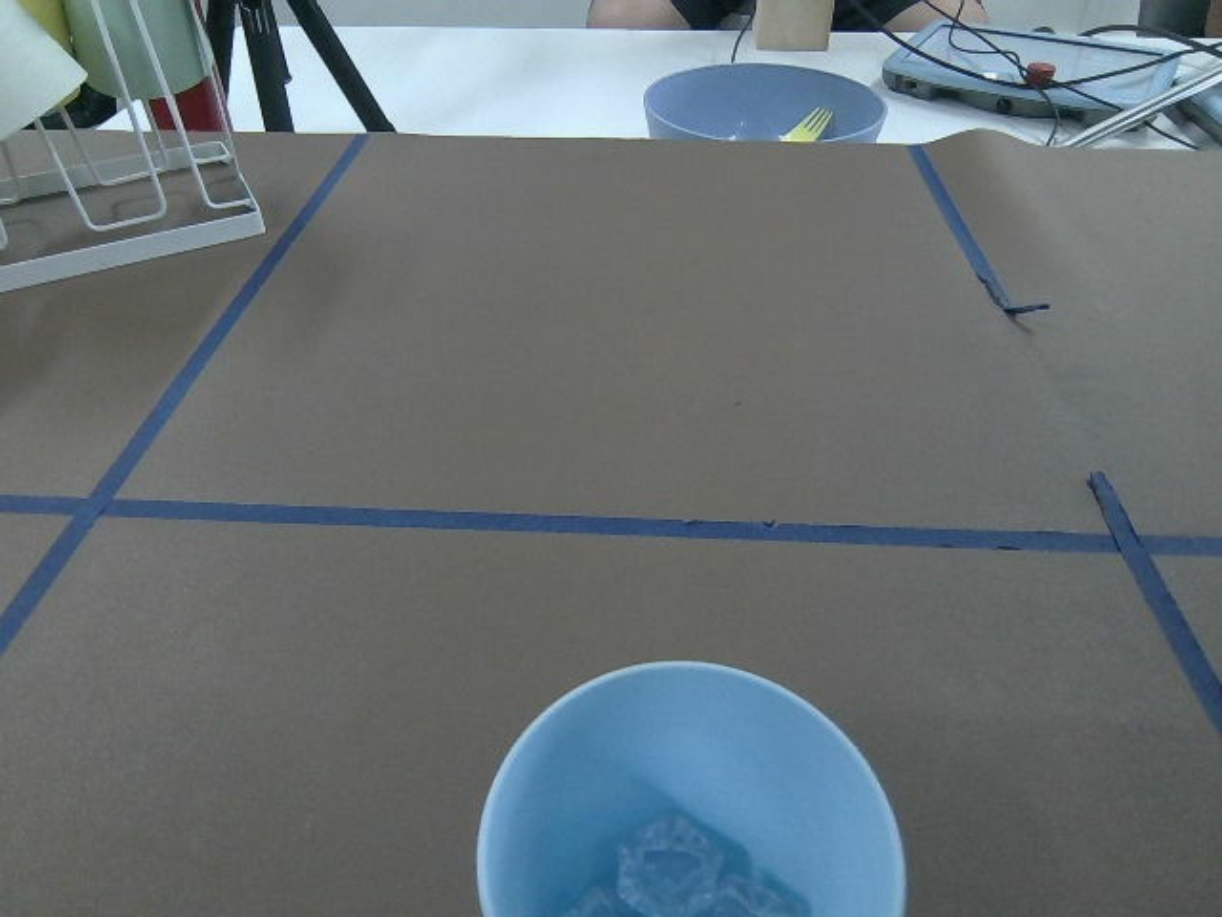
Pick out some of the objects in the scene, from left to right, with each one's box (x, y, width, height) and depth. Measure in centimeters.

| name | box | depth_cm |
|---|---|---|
| white cup | [0, 0, 86, 139] | 43.0 |
| white dish rack | [0, 0, 265, 292] | 55.1 |
| white cup | [65, 0, 145, 99] | 50.5 |
| blue bowl | [643, 63, 243, 78] | 79.0 |
| yellow fork | [781, 107, 51, 34] | 77.8 |
| light blue electronic device | [882, 21, 296, 103] | 96.3 |

